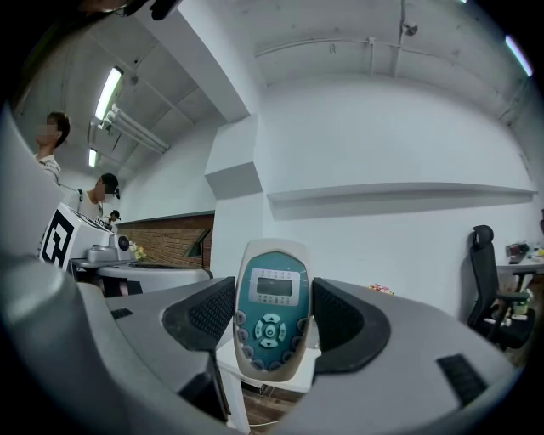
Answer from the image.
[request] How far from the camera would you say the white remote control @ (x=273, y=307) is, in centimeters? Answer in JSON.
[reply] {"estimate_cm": 7.6}
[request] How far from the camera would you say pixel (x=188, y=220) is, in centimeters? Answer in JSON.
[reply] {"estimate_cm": 133.6}
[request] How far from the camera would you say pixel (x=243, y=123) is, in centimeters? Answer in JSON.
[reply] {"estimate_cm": 89.3}
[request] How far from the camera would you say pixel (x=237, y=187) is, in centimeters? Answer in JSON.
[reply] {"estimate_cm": 86.5}
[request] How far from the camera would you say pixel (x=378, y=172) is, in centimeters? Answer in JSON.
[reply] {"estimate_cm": 64.3}
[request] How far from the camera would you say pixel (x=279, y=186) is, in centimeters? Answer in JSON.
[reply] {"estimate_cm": 83.8}
